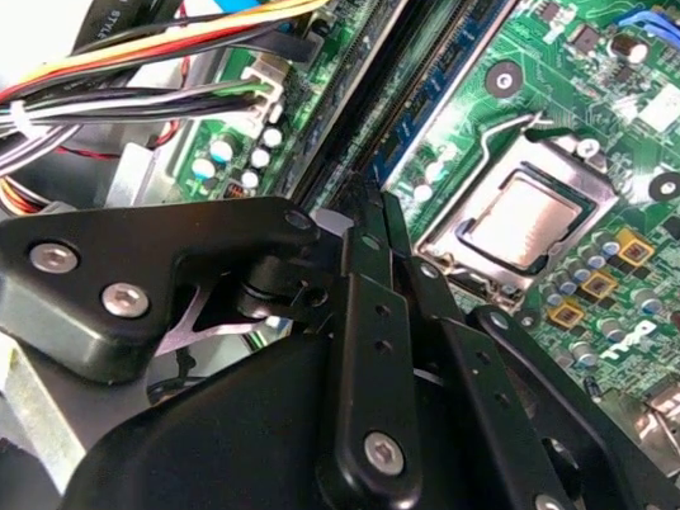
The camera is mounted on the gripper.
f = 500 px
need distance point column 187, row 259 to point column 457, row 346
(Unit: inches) 2.1
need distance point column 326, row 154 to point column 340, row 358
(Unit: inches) 4.2
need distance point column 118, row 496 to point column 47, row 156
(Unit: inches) 7.1
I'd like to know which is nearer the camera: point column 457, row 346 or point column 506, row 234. point column 457, row 346
